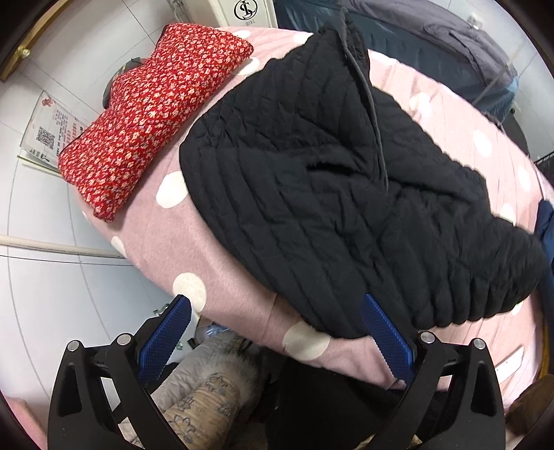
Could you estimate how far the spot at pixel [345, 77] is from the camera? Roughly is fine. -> 16 cm.
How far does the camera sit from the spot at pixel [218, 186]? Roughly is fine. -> 19 cm.
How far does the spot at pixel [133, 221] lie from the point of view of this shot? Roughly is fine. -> 34 cm.
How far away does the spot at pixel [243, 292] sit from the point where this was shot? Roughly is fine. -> 29 cm.
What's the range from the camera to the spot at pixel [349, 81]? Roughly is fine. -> 16 cm.
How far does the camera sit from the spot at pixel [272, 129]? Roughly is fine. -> 22 cm.
